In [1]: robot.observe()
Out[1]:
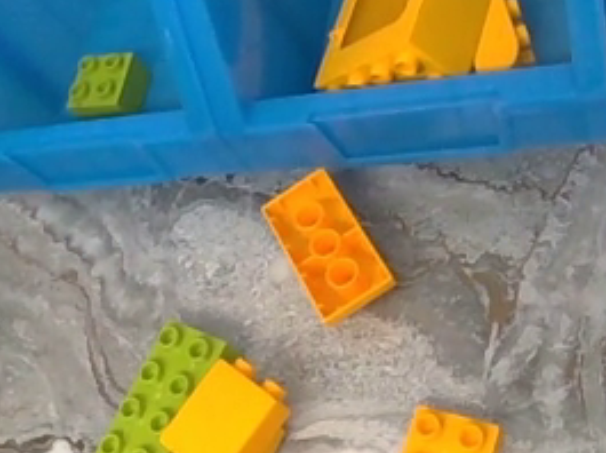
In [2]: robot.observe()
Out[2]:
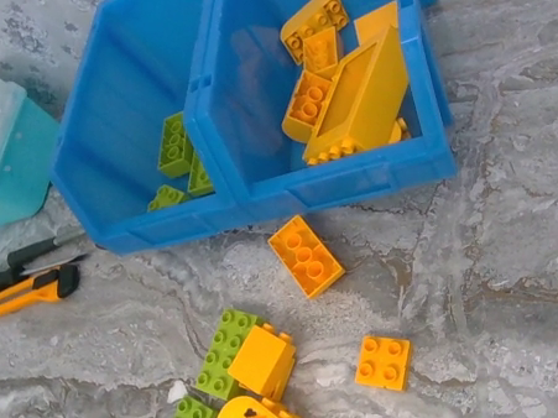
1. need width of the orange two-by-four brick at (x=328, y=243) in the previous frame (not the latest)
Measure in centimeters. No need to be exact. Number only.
3
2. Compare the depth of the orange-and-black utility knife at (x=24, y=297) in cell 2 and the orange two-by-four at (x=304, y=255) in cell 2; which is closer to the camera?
orange two-by-four
